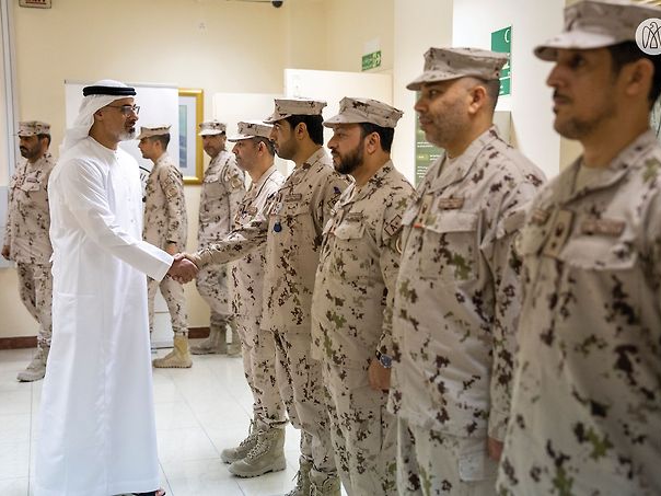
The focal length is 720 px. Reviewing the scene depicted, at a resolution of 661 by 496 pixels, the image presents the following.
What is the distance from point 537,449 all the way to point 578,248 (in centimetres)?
40

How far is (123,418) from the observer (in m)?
3.07

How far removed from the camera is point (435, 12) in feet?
15.3

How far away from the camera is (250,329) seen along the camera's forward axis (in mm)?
3625

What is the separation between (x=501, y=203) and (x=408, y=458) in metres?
0.77

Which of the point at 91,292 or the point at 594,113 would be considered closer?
the point at 594,113

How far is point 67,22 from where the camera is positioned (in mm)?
6337

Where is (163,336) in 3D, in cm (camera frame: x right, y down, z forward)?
(-153, 81, 658)

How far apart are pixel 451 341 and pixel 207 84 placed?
17.8ft

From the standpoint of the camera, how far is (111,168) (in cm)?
310

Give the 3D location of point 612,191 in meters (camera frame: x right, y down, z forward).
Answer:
(0.52, -0.11, 1.34)

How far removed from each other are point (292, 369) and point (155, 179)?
315 cm

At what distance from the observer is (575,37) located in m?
1.35

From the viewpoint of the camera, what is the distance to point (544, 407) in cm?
138

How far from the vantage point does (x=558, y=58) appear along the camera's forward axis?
1.43m

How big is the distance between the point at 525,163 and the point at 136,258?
1743 mm

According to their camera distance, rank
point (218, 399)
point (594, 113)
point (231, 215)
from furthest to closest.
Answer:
point (231, 215)
point (218, 399)
point (594, 113)

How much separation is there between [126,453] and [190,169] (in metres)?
4.02

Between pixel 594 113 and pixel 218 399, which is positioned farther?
pixel 218 399

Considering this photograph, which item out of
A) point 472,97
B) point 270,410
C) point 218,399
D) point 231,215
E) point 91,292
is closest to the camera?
point 472,97

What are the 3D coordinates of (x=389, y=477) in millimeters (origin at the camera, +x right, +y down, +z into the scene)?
(200, 786, 2469)

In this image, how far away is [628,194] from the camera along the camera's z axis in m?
1.31

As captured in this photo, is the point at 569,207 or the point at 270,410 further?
the point at 270,410
